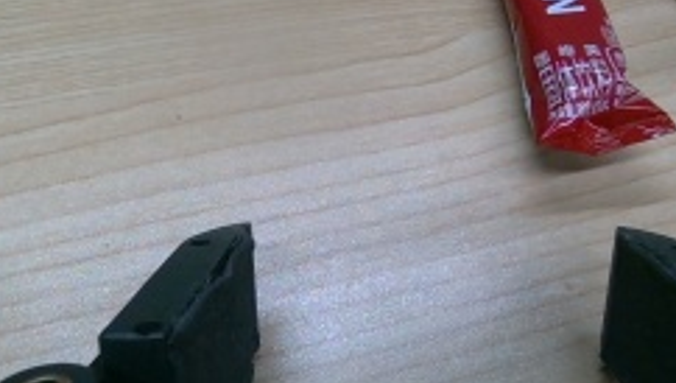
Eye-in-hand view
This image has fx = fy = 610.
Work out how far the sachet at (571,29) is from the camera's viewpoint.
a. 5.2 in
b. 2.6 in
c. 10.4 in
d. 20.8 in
a. 5.2 in

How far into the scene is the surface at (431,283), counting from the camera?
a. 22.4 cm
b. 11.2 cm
b. 11.2 cm

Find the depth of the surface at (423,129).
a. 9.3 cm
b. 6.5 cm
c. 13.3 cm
c. 13.3 cm

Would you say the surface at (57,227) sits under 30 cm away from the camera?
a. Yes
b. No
a. Yes

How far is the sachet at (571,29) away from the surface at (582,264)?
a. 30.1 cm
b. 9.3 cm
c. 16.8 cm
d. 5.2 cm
d. 5.2 cm

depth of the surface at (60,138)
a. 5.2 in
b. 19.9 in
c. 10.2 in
a. 5.2 in

